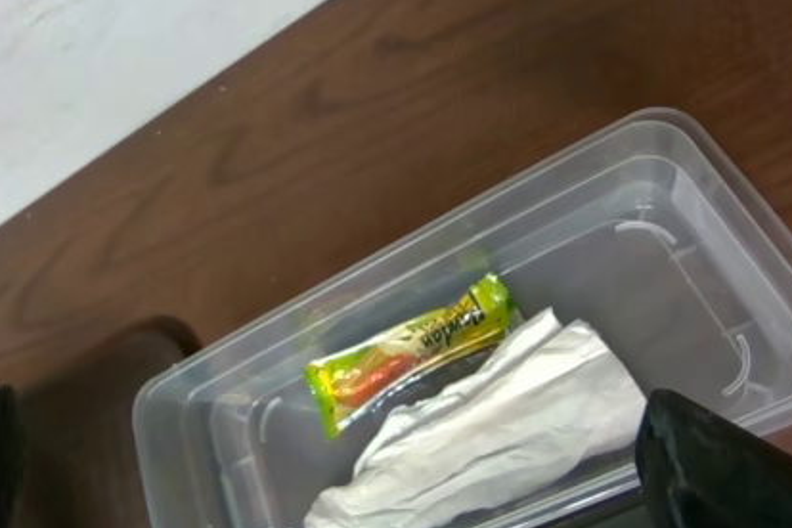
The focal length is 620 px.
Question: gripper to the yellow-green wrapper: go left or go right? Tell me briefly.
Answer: Right, no doubt.

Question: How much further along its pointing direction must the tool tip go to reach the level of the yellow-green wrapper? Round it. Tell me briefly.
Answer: About 22 cm along the axis.

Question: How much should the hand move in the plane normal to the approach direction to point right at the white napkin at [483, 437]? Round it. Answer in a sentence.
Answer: Move the gripper 8 cm to the right and 17 cm down.

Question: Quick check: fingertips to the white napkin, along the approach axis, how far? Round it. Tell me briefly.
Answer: 18 cm from the fingertips.

